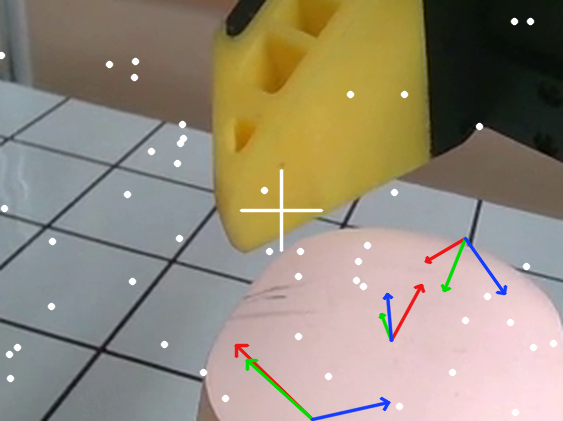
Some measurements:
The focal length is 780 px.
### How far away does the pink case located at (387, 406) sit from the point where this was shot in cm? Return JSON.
{"result_cm": 7.4}

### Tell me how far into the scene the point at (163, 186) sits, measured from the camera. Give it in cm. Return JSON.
{"result_cm": 64.5}

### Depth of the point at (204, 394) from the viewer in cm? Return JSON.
{"result_cm": 7.8}

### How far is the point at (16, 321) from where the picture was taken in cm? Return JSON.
{"result_cm": 49.5}

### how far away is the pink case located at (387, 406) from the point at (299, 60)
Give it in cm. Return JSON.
{"result_cm": 8.1}

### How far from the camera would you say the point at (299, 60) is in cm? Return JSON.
{"result_cm": 14.0}

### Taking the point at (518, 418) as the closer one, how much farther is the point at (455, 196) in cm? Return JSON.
{"result_cm": 59.6}

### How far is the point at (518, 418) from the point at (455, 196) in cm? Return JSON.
{"result_cm": 61.1}

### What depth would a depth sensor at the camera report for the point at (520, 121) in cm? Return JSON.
{"result_cm": 17.9}

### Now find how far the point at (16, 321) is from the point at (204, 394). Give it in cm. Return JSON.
{"result_cm": 44.8}

